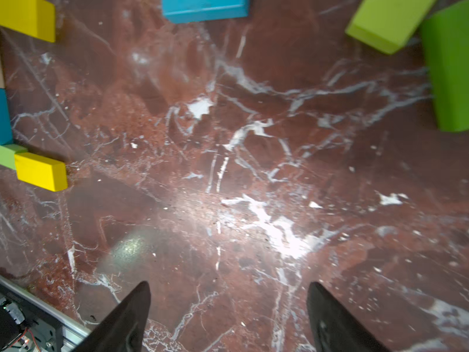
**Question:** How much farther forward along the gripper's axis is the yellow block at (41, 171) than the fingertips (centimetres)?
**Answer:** 13.6 centimetres.

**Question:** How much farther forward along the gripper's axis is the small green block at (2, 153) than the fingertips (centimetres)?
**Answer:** 15.9 centimetres.

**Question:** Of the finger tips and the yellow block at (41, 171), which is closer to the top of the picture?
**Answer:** The yellow block at (41, 171).

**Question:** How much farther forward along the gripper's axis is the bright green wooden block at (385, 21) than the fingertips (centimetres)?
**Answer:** 7.0 centimetres.

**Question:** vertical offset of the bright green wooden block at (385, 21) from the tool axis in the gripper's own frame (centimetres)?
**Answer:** Up by 11.1 centimetres.

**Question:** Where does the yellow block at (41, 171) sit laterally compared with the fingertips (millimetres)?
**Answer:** Left by 211 millimetres.

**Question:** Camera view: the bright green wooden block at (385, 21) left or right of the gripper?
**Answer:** Right.

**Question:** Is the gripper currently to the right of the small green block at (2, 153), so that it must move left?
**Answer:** Yep.

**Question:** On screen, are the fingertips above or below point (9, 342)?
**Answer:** Above.

